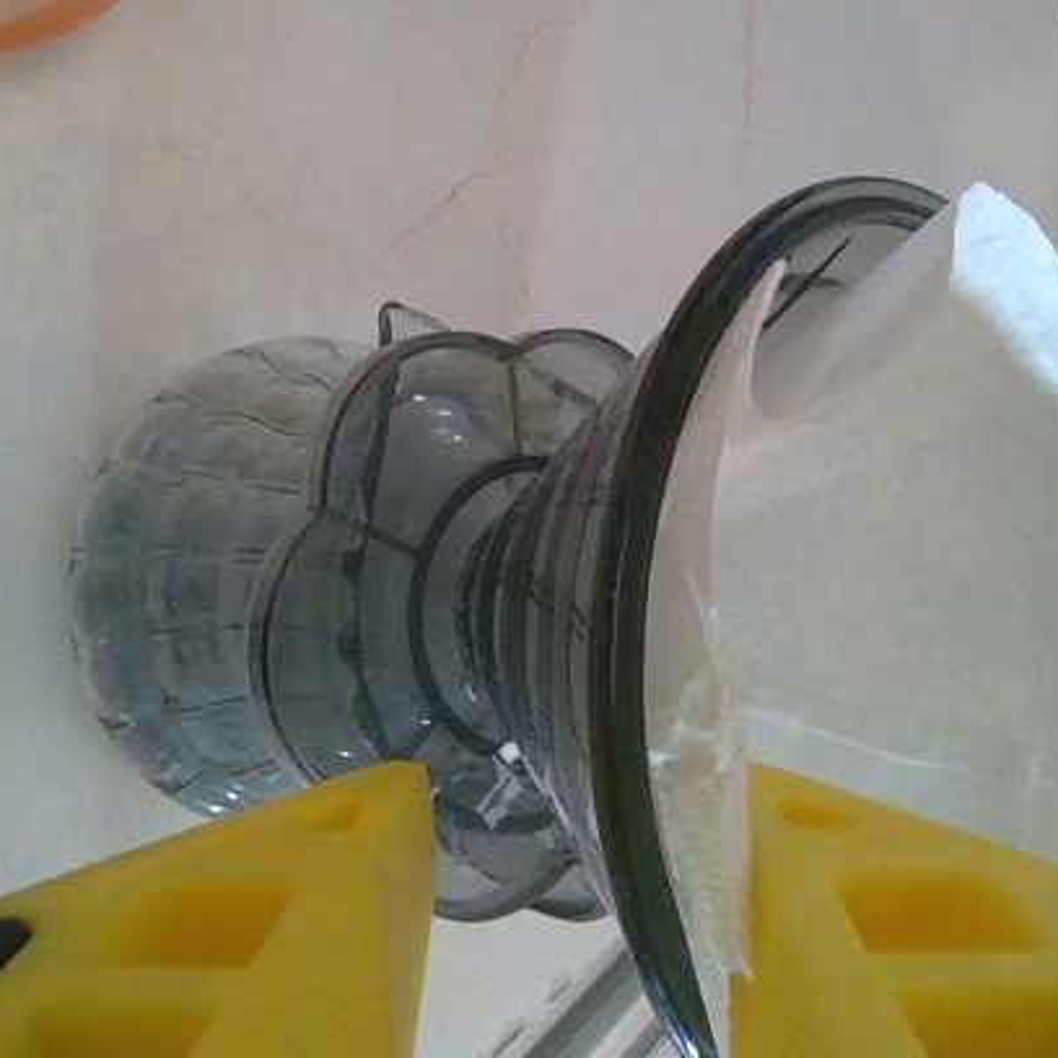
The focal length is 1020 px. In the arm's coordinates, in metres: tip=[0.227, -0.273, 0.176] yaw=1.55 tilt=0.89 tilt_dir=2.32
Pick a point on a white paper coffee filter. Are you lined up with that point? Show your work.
White paper coffee filter: at (945, 543)
Going straight down, the gripper lands at: (573, 813)
Error right in the image ≈ 0.072 m
Error up in the image ≈ 0.024 m
Image right, in the arm's axes = (cos(yaw), sin(yaw)) = (cos(1.55), sin(1.55)) = (0.021, 1.000)
Image up, in the arm's axes = (-sin(yaw), cos(yaw)) = (-1.000, 0.021)
Move = error right * image right + error up * image up = 0.072 * (0.021, 1.000) + 0.024 * (-1.000, 0.021) = (-0.022, 0.073) m
New position = tip + move = (0.227, -0.273) + (-0.022, 0.073) = (0.205, -0.200) m
Length of the move = sqrt((-0.022)^2 + 0.073^2) = 0.076 m
Lined up (within 0.02 m)? 0.076 >= 0.02, so no
